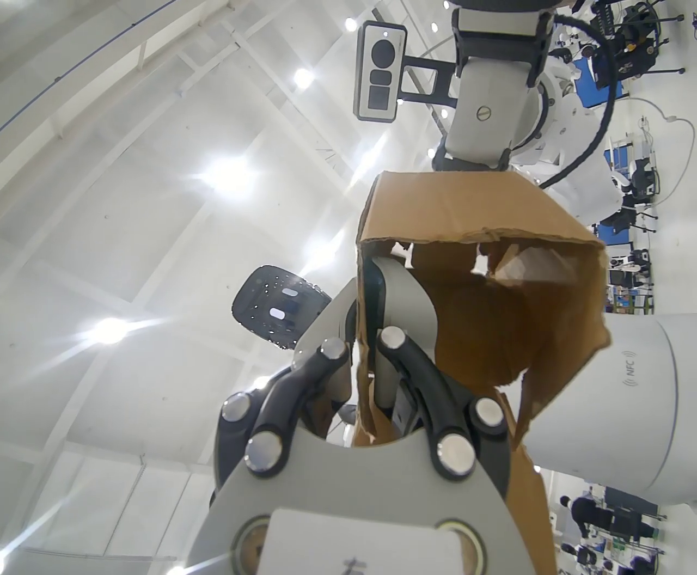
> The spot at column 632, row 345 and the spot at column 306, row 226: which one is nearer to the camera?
Between the spot at column 632, row 345 and the spot at column 306, row 226, the one more in the foreground is the spot at column 632, row 345.
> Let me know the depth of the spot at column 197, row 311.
The depth of the spot at column 197, row 311 is 3.49 m.
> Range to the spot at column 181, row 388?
The spot at column 181, row 388 has a depth from the camera of 3.50 m.
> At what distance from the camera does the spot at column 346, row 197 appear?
The distance between the camera and the spot at column 346, row 197 comes out to 4.21 m.
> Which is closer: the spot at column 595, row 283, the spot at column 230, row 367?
For the spot at column 595, row 283 versus the spot at column 230, row 367, closer to the camera is the spot at column 595, row 283.
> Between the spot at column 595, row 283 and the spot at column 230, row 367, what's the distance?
Taking depth into account, the spot at column 595, row 283 and the spot at column 230, row 367 are 4.32 m apart.
